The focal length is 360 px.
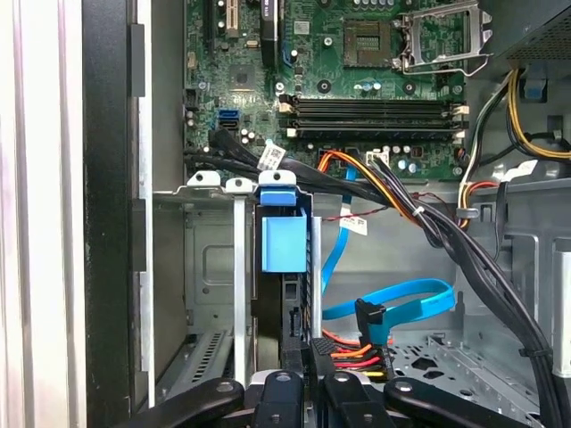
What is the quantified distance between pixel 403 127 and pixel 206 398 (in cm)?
27.0

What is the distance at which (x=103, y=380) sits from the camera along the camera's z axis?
5.88 inches

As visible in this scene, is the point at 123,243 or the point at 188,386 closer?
the point at 123,243

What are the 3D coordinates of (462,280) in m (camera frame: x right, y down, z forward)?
(0.137, 0.048, 0.269)

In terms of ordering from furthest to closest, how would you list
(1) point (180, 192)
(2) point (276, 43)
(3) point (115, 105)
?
(2) point (276, 43) > (1) point (180, 192) > (3) point (115, 105)

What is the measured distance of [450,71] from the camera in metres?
0.30

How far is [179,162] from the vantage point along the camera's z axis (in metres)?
0.28

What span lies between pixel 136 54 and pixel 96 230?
0.08m

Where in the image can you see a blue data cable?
(412,311)

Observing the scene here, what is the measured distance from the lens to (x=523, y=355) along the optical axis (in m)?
0.20

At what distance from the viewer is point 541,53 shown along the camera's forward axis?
0.27 meters

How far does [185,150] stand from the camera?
289 mm

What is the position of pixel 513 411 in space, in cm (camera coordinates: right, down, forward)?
(13.3, 11.2, 20.2)

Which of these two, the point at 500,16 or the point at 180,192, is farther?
the point at 500,16

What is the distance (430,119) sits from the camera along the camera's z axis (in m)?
0.30

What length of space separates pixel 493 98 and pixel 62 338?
1.449 feet

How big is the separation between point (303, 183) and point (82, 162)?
0.464 ft

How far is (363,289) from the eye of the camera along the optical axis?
12.96 inches
